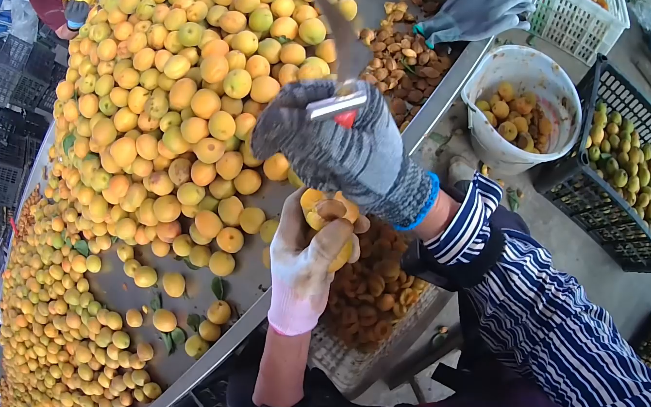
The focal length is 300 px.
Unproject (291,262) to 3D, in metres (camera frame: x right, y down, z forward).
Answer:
(-0.030, 0.053, 0.264)

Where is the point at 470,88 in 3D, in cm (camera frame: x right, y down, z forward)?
(32.8, -24.5, 56.9)

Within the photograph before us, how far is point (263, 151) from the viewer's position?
0.551 feet

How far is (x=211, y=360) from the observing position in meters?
0.410

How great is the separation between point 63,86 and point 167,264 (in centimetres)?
45.4

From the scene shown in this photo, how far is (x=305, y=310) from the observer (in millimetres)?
259

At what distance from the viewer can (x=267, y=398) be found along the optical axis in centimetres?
27.6

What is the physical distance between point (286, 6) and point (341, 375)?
756mm

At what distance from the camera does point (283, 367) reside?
0.278m

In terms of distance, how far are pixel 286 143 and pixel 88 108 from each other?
1.778 ft

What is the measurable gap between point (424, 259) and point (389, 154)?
0.147 m

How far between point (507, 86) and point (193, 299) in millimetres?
879

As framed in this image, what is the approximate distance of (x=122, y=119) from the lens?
1.446ft

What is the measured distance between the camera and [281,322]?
266 millimetres

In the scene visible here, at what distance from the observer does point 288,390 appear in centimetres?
28.0

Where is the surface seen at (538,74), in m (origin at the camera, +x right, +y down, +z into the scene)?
(0.536, -0.301, 0.543)

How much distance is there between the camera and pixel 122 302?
1.808 ft

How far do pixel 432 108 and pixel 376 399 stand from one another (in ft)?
2.591
